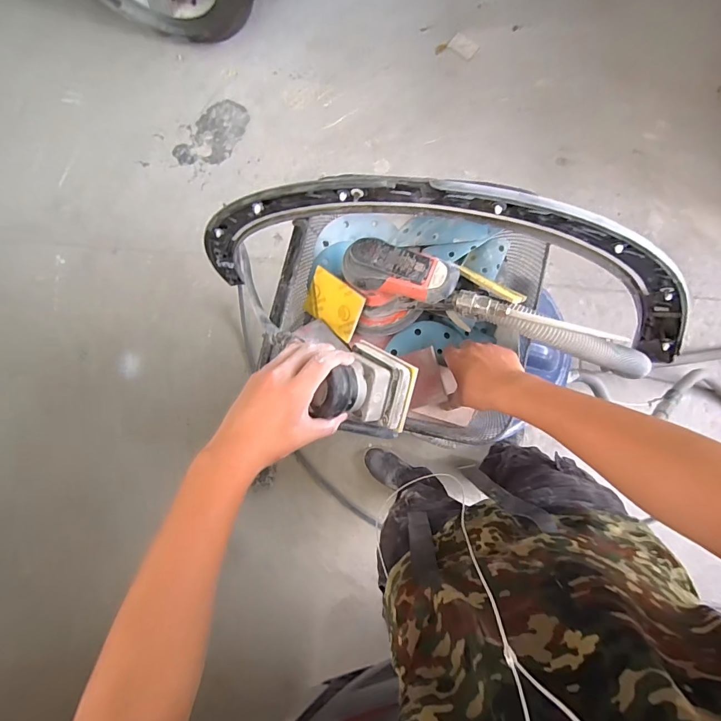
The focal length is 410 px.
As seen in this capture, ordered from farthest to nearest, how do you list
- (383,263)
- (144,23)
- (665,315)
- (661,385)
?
(144,23) → (661,385) → (665,315) → (383,263)

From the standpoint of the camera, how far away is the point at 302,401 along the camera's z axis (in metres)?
0.389

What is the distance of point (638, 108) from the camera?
1.431 meters

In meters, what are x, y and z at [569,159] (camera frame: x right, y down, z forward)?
(0.728, -0.701, 1.420)

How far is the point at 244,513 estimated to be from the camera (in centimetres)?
131.3

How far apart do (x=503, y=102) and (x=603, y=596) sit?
164.7cm

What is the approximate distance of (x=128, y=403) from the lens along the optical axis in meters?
1.395

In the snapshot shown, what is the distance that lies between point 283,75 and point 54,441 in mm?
1497

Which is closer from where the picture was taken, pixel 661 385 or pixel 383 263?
pixel 383 263

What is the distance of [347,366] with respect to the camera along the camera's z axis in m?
0.424

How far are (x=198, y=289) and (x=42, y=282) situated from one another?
0.510 metres

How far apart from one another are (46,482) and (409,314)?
1.465m

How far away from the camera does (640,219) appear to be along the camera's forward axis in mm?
1412

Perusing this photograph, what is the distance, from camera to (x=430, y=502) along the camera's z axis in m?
0.821

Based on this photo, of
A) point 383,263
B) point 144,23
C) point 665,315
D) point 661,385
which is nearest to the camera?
point 383,263

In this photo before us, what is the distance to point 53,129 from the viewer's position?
146.0 cm

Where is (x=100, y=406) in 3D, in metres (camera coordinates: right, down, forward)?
(-0.882, 0.156, 1.383)

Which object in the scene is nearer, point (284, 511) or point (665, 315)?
point (665, 315)

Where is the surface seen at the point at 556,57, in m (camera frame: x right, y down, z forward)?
(0.716, -1.109, 1.492)

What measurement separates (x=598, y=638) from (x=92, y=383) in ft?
5.027

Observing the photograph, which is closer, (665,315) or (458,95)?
(665,315)

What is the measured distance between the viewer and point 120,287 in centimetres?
136.2

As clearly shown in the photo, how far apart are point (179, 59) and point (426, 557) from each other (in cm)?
178.3
